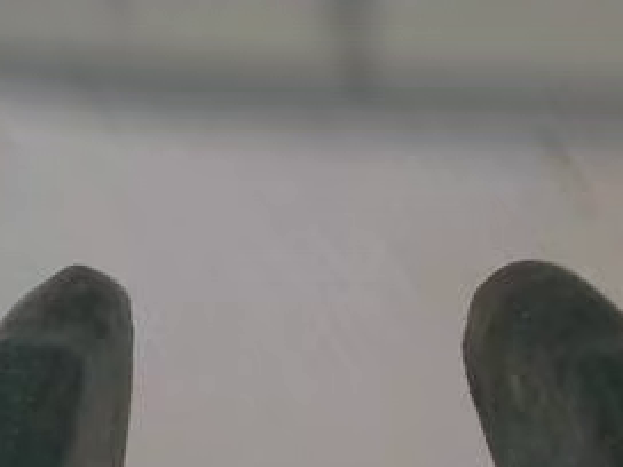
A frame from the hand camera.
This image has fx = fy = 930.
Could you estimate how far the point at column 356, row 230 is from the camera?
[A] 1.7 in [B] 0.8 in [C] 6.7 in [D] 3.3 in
C
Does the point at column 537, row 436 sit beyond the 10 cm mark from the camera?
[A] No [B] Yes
A
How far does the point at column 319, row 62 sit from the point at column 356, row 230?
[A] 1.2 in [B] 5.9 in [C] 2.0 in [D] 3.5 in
A
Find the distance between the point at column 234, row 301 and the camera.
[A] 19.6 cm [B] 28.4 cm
A
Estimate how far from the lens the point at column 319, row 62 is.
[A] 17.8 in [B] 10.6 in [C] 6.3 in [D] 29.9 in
C
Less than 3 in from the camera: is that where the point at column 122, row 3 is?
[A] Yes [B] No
B
